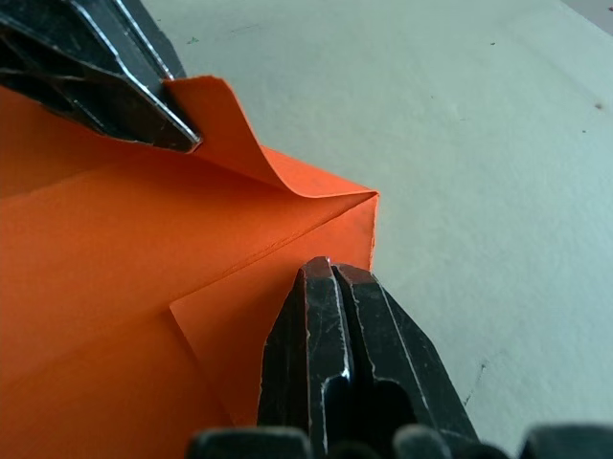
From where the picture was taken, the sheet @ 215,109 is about 82 mm away.
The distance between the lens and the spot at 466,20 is 176 mm.
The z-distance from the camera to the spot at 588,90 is 162 mm.
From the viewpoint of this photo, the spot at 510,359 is 100 mm away.
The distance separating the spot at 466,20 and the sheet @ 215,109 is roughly 153 mm.
